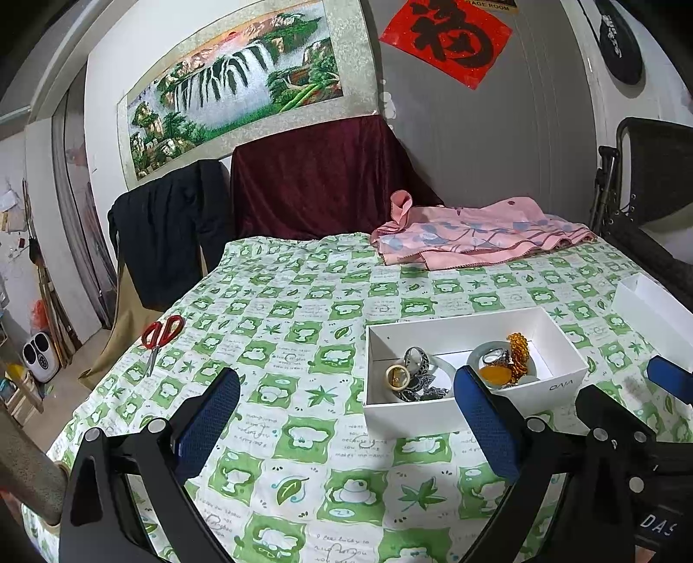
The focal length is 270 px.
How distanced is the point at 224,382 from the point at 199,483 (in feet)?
0.50

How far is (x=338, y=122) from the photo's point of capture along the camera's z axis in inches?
20.49

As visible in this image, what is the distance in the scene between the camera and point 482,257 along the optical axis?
41.0 cm

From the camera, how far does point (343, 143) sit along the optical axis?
540mm

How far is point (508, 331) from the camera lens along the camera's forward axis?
0.766ft

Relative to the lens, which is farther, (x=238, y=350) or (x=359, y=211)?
(x=359, y=211)

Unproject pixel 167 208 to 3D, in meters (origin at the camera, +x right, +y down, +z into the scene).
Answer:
(-0.613, -0.294, 0.720)

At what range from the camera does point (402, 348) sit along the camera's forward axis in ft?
0.83

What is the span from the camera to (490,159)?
65.3 cm

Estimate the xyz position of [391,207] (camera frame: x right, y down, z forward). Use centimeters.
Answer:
(10.0, -20.0, 58.2)

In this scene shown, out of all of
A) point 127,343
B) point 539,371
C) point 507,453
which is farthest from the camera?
point 127,343

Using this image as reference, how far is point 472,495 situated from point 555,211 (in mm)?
921

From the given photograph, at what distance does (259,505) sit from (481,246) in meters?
0.49

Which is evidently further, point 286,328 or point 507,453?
point 286,328

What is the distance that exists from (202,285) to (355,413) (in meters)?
0.46

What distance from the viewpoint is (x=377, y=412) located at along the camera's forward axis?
16.7 cm

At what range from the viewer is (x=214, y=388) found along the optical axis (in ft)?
0.28
